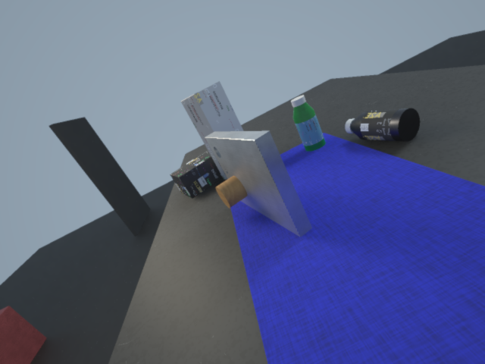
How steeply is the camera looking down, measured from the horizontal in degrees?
21
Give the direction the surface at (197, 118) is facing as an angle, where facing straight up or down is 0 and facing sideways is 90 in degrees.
90
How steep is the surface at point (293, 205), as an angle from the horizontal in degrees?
90
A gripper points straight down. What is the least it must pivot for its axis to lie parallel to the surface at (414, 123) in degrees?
0
